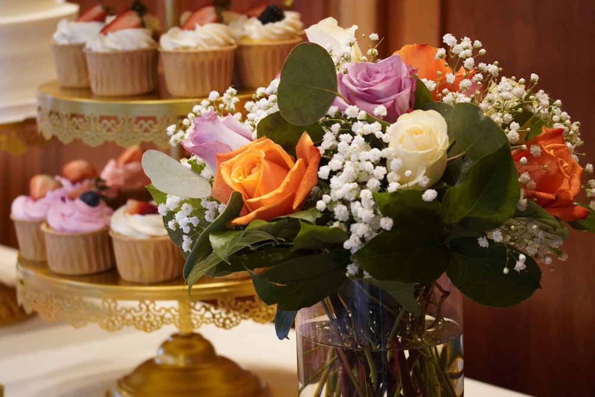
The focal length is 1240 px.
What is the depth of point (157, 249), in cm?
113.7
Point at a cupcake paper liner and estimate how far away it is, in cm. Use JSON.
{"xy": [197, 71], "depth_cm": 112.2}
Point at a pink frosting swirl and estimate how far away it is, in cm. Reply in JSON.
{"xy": [78, 216], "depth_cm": 119.0}
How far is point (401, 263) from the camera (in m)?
0.745
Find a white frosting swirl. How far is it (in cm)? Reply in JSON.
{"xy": [265, 30], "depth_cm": 114.9}
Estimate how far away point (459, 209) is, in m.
0.740
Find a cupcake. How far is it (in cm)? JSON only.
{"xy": [198, 55], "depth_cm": 111.8}
